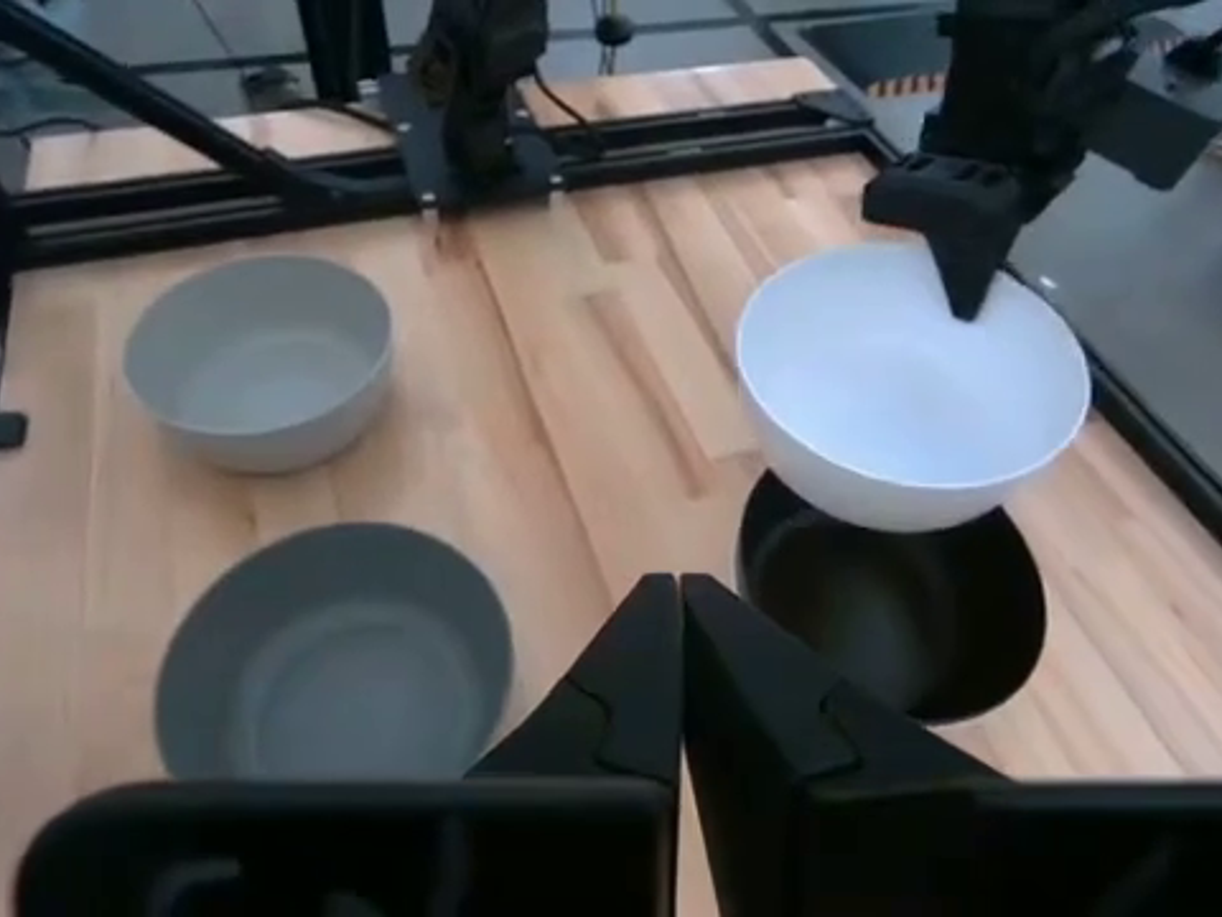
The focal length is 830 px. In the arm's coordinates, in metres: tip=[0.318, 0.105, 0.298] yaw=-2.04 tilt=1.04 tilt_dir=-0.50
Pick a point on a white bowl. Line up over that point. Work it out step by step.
White bowl: pixel (912, 383)
Where the gripper would land: below the image
Offset right in the image ≈ 0.154 m
Offset up in the image ≈ 0.244 m
Image right, in the arm's axes = (cos(yaw), sin(yaw)) = (cos(-2.04), sin(-2.04)) = (-0.452, -0.892)
Image up, in the arm's axes = (-sin(yaw), cos(yaw)) = (0.892, -0.452)
Move = offset right × image right + offset up × image up = 0.154 × (-0.452, -0.892) + 0.244 × (0.892, -0.452) = (0.148, -0.248) m
Goal = tip + move = (0.318, 0.105) + (0.148, -0.248) = (0.466, -0.143) m
Length of the move = √(0.148² + (-0.248)²) = 0.289 m
Already lined up (within 0.02 m)? 0.289 ≥ 0.02, so no
